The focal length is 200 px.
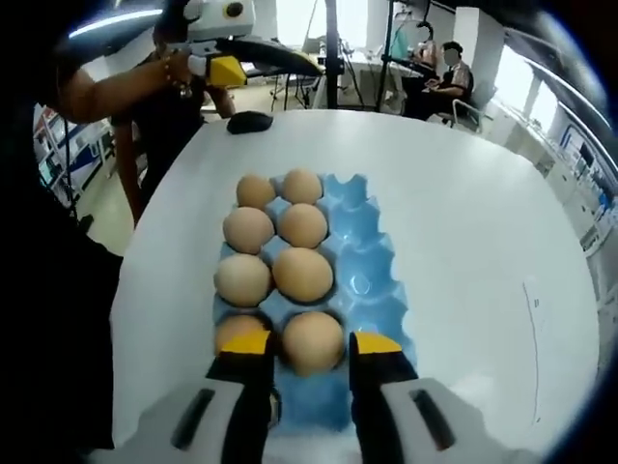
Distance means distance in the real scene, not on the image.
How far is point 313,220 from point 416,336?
0.14 m

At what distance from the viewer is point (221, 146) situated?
1.086 ft

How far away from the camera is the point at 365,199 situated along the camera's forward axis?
20.5cm

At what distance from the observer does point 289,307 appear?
0.13 meters

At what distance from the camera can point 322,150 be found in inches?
12.05

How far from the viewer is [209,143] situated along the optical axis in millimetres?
344

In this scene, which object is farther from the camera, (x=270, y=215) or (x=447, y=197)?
(x=447, y=197)

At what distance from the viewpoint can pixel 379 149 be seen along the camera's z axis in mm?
312

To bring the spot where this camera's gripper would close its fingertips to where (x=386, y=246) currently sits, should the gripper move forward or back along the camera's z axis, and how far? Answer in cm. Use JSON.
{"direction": "forward", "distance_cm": 3.5}

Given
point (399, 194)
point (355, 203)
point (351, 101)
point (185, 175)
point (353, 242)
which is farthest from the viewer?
point (351, 101)

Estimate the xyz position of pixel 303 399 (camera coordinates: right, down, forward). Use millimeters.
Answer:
(-6, 111, 107)

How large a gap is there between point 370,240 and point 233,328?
0.13 meters

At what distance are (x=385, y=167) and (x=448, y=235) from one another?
138 mm

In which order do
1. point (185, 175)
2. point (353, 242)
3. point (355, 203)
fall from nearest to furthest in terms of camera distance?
point (353, 242)
point (355, 203)
point (185, 175)

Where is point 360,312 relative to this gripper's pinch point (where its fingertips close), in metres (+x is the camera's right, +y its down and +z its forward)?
(0.024, -0.001, 0.010)

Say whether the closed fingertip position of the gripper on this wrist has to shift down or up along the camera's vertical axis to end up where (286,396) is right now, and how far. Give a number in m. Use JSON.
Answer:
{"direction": "down", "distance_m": 0.050}

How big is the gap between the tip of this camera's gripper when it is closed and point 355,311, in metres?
0.02

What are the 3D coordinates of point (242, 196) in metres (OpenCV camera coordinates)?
(-0.067, -0.040, 0.187)

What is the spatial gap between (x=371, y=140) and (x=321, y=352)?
1.135 feet

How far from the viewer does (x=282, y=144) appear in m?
0.32

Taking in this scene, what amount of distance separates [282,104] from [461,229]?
107.57 inches

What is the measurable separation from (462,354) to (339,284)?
5.95 inches

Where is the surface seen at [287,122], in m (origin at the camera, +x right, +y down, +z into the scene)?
(-0.052, -0.243, 0.375)

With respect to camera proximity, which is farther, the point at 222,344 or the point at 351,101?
the point at 351,101

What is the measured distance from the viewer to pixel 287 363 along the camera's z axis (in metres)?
0.11

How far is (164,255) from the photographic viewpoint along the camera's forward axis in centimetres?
20.1

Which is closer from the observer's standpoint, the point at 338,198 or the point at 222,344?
the point at 222,344
